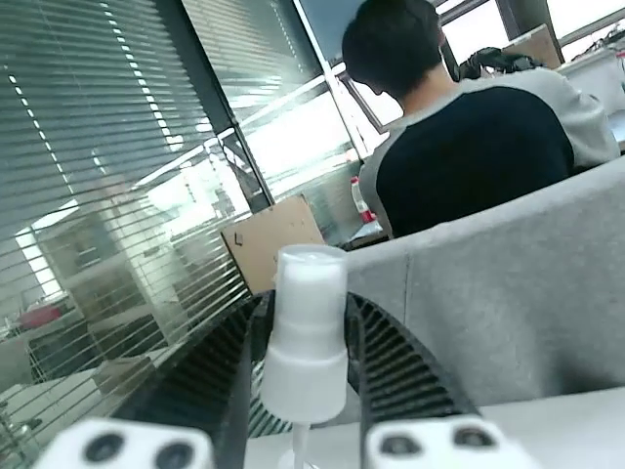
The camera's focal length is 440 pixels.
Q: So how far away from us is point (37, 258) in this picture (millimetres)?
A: Measured from the camera, point (37, 258) is 652 millimetres away.
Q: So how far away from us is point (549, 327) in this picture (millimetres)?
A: Measured from the camera, point (549, 327) is 393 millimetres away.
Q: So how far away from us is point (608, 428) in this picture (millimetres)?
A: Measured from the camera, point (608, 428) is 357 millimetres away.
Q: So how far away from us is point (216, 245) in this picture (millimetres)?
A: Measured from the camera, point (216, 245) is 931 millimetres away.
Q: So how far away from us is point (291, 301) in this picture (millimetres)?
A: Measured from the camera, point (291, 301) is 127 millimetres away.
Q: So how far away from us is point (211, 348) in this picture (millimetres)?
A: Measured from the camera, point (211, 348) is 102 millimetres away.
